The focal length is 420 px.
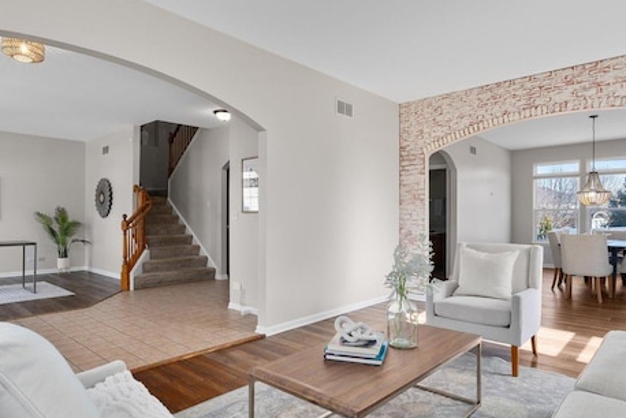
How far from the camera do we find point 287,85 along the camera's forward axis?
173 inches

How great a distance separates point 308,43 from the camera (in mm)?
4035

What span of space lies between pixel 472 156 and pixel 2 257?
921 cm

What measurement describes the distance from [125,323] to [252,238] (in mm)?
1666

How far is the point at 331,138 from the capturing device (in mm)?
4961

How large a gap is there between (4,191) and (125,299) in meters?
4.13

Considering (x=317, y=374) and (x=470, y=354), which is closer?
(x=317, y=374)

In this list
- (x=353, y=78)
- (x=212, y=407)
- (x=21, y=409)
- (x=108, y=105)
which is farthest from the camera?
(x=108, y=105)

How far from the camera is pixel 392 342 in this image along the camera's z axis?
247 centimetres

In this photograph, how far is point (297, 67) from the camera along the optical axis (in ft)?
14.8

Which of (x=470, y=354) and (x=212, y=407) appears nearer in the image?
(x=212, y=407)

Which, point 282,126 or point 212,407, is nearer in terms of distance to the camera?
point 212,407

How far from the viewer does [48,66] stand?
4431mm

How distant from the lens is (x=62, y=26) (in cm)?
271

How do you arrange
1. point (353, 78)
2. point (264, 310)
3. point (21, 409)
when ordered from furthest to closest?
point (353, 78) → point (264, 310) → point (21, 409)

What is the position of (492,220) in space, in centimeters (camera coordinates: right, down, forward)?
(392, 25, 927)

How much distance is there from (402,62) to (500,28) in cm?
105

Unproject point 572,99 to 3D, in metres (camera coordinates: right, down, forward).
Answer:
(2.84, -1.21, 4.66)

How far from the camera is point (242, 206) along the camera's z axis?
16.7 ft

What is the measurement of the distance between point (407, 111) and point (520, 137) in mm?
3823

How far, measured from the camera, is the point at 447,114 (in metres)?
5.67

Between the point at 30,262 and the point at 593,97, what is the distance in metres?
9.52

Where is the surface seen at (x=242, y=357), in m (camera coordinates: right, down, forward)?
(-0.61, 1.26, 3.56)
